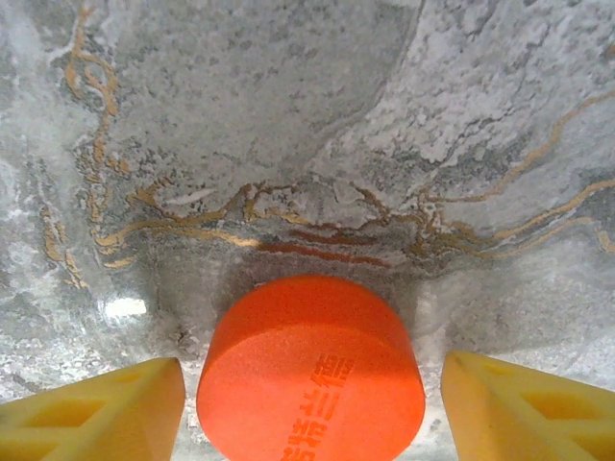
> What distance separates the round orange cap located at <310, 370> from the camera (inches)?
~3.0 in
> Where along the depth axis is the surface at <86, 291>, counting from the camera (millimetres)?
~91 mm
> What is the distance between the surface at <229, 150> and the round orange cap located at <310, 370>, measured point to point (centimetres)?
~4.8 cm
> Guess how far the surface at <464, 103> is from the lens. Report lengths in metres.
~0.072 m
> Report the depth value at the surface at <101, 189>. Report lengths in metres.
~0.080 m
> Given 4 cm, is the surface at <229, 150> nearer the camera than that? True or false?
false
